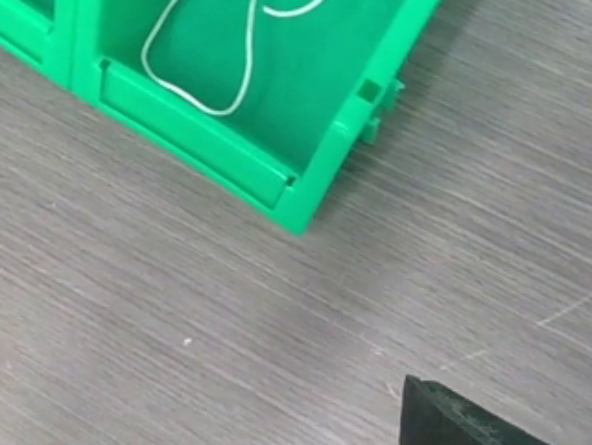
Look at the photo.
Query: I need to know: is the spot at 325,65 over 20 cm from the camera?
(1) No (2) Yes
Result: 2
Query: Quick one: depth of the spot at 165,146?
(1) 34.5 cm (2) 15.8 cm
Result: 1
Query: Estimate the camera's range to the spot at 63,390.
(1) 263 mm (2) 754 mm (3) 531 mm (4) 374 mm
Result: 4
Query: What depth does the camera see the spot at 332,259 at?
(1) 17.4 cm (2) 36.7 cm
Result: 2
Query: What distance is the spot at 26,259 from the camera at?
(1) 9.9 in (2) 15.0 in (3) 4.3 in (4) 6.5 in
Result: 2
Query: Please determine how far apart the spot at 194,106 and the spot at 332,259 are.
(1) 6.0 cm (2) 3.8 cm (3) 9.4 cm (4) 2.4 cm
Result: 3
